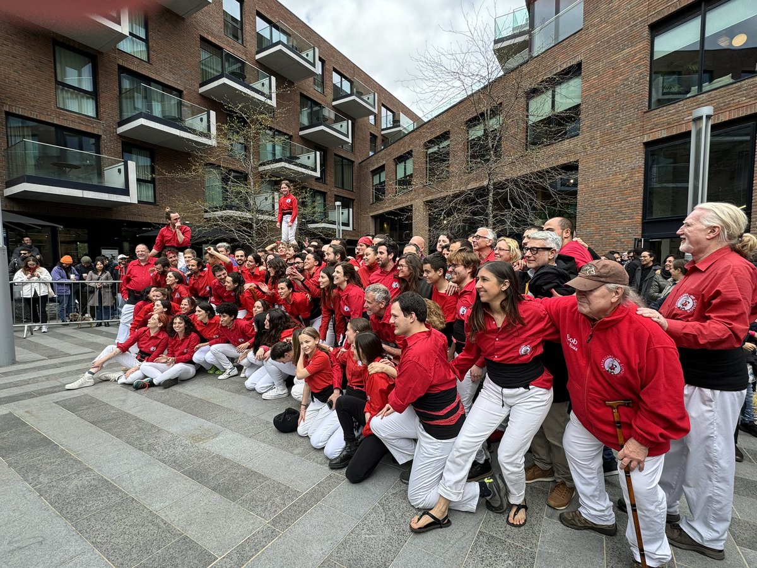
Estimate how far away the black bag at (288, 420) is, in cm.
424.6
